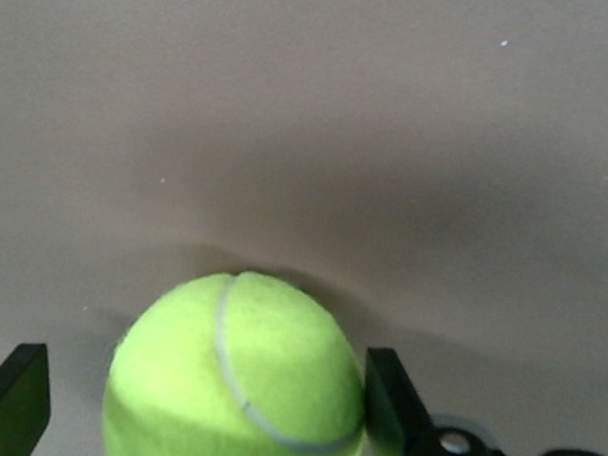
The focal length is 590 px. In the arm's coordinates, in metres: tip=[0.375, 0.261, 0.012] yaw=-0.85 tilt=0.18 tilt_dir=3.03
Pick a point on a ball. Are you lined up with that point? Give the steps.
Ball: at (236, 392)
Where the gripper would land: (211, 365)
Offset right in the image ≈ 0.012 m
Offset up in the image ≈ 0.017 m (as if seen from straight overhead; perspective puts the point's pixel below the landing spot)
Image right, in the arm's axes = (cos(yaw), sin(yaw)) = (cos(-0.85), sin(-0.85)) = (0.660, -0.751)
Image up, in the arm's axes = (-sin(yaw), cos(yaw)) = (0.751, 0.660)
Move = offset right × image right + offset up × image up = 0.012 × (0.660, -0.751) + 0.017 × (0.751, 0.660) = (0.021, 0.002) m
New position = tip + move = (0.375, 0.261) + (0.021, 0.002) = (0.396, 0.263) m
Length of the move = √(0.021² + 0.002²) = 0.021 m
Lined up (within 0.02 m)? 0.021 ≥ 0.02, so no
